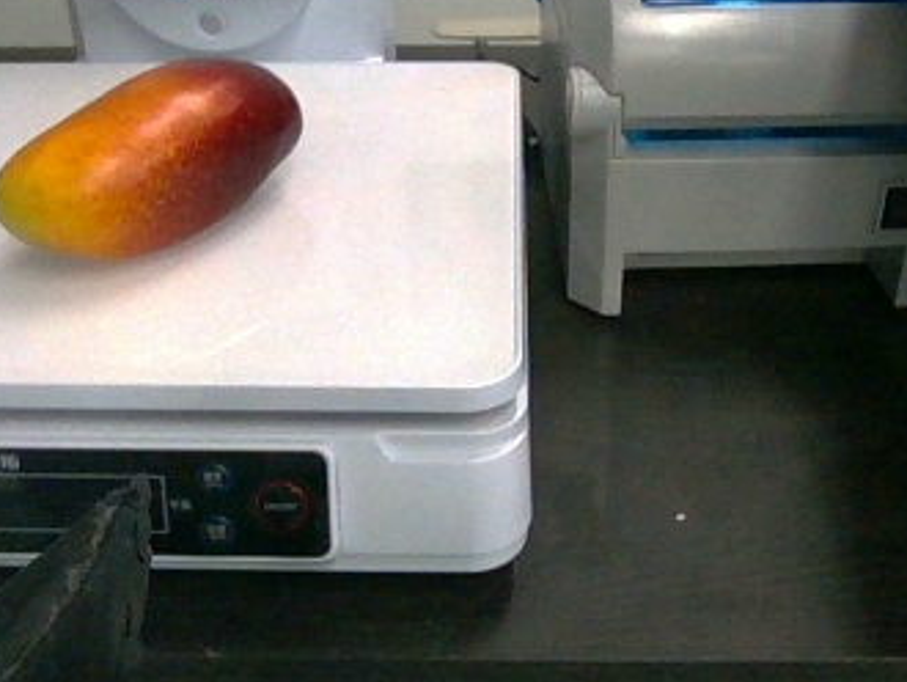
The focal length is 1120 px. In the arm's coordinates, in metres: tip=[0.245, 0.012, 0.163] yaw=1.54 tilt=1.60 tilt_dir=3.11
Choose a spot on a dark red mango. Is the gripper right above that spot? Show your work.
Dark red mango: at (152, 155)
Spot straight below the gripper: below the picture
Gap right in the picture ≈ -0.126 m
Gap up in the picture ≈ 0.270 m
Picture right, in the arm's axes = (cos(yaw), sin(yaw)) = (cos(1.54), sin(1.54)) = (0.031, 1.000)
Picture up, in the arm's axes = (-sin(yaw), cos(yaw)) = (-1.000, 0.031)
Move = gap right × picture right + gap up × picture up = -0.126 × (0.031, 1.000) + 0.270 × (-1.000, 0.031) = (-0.274, -0.118) m
New position = tip + move = (0.245, 0.012) + (-0.274, -0.118) = (-0.029, -0.106) m
Length of the move = √((-0.274)² + (-0.118)²) = 0.298 m
Lined up (within 0.02 m)? 0.298 ≥ 0.02, so no
